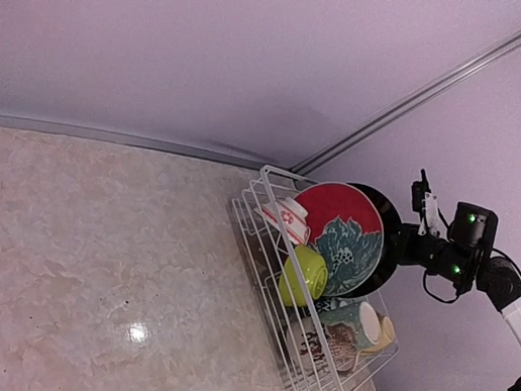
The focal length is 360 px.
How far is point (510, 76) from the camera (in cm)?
65.0
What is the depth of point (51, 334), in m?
0.332
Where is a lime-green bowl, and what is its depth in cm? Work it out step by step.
Pixel: (312, 263)
Edges: (295, 304), (313, 250)
Apparent size = sqrt((313 - 295)**2 + (304 - 250)**2) = 57 px
Actual size ~ 9.5 cm
Depth = focal length * actual size / apparent size = 360 * 9.5 / 57 = 60.0 cm
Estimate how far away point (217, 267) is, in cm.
58.0
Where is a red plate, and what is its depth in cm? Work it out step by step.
Pixel: (343, 221)
Edges: (330, 183), (360, 283)
Apparent size = sqrt((360 - 330)**2 + (283 - 183)**2) = 104 px
Actual size ~ 19.8 cm
Depth = focal length * actual size / apparent size = 360 * 19.8 / 104 = 68.5 cm
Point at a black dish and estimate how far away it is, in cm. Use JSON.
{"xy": [386, 267], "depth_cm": 60.8}
